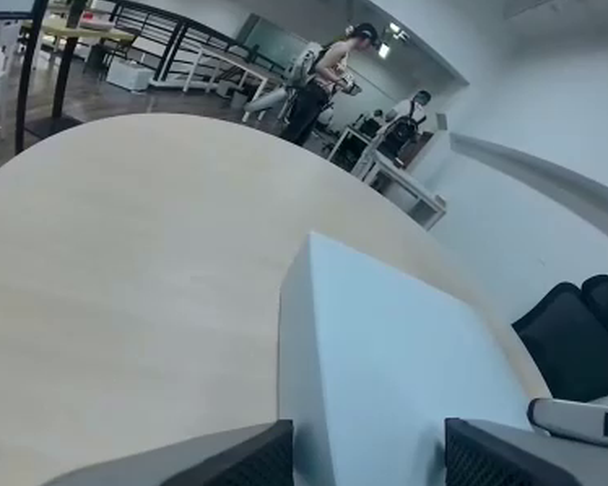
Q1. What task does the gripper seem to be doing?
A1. Gripping a white box

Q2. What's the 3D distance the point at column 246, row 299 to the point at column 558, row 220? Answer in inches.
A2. 64

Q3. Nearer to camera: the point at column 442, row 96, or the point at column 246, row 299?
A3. point at column 246, row 299

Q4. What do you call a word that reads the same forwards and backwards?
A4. A palindrome

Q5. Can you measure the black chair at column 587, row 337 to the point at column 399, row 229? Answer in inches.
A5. 34

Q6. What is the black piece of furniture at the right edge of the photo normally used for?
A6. It is a chair, normally used for sitting on.

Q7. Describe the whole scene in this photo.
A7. A gripper is at a pale, rounded tabletop, with a plain white box-like object between its fingers. Behind the table is a room with white walls, where a couple of people stand near white tables and other equipment. Part of a black chair can be seen at the right side.

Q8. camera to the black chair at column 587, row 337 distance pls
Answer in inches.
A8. 19

